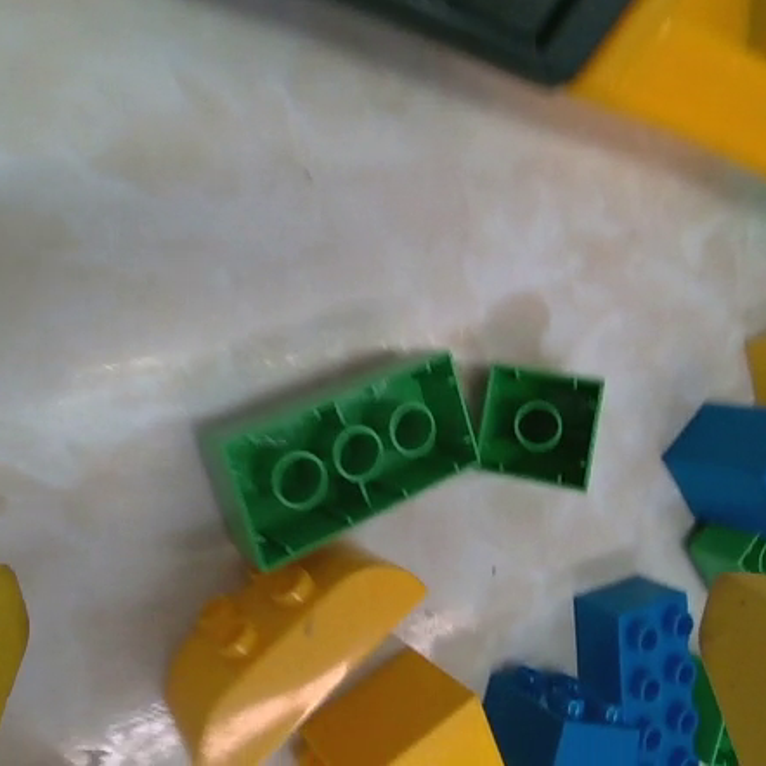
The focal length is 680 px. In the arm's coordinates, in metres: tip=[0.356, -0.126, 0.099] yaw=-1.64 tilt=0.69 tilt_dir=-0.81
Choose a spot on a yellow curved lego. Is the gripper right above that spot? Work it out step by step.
Yellow curved lego: pixel (267, 652)
Where the gripper would land: (195, 506)
Gap right in the picture ≈ 0.007 m
Gap up in the picture ≈ -0.027 m
Picture right, in the arm's axes = (cos(yaw), sin(yaw)) = (cos(-1.64), sin(-1.64)) = (-0.069, -0.998)
Picture up, in the arm's axes = (-sin(yaw), cos(yaw)) = (0.998, -0.069)
Move = gap right · picture right + gap up · picture up = 0.007 · (-0.069, -0.998) + (-0.027) · (0.998, -0.069) = (-0.027, -0.005) m
Goal = tip + move = (0.356, -0.126) + (-0.027, -0.005) = (0.329, -0.131) m
Length of the move = √((-0.027)² + (-0.005)²) = 0.027 m
Lined up (within 0.02 m)? 0.027 ≥ 0.02, so no
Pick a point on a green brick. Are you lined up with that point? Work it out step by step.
Green brick: pixel (305, 467)
Where the gripper would land: (195, 506)
Gap right in the picture ≈ 0.021 m
Gap up in the picture ≈ 0.010 m
Picture right, in the arm's axes = (cos(yaw), sin(yaw)) = (cos(-1.64), sin(-1.64)) = (-0.069, -0.998)
Picture up, in the arm's axes = (-sin(yaw), cos(yaw)) = (0.998, -0.069)
Move = gap right · picture right + gap up · picture up = 0.021 · (-0.069, -0.998) + 0.010 · (0.998, -0.069) = (0.009, -0.022) m
Goal = tip + move = (0.356, -0.126) + (0.009, -0.022) = (0.365, -0.148) m
Length of the move = √(0.009² + (-0.022)²) = 0.024 m
Lined up (within 0.02 m)? 0.024 ≥ 0.02, so no
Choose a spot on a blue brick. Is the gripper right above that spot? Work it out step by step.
Blue brick: pixel (756, 470)
Where the gripper would land: (195, 506)
Gap right in the picture ≈ 0.167 m
Gap up in the picture ≈ 0.003 m
Picture right, in the arm's axes = (cos(yaw), sin(yaw)) = (cos(-1.64), sin(-1.64)) = (-0.069, -0.998)
Picture up, in the arm's axes = (-sin(yaw), cos(yaw)) = (0.998, -0.069)
Move = gap right · picture right + gap up · picture up = 0.167 · (-0.069, -0.998) + 0.003 · (0.998, -0.069) = (-0.009, -0.167) m
Goal = tip + move = (0.356, -0.126) + (-0.009, -0.167) = (0.347, -0.293) m
Length of the move = √((-0.009)² + (-0.167)²) = 0.167 m
Lined up (within 0.02 m)? 0.167 ≥ 0.02, so no
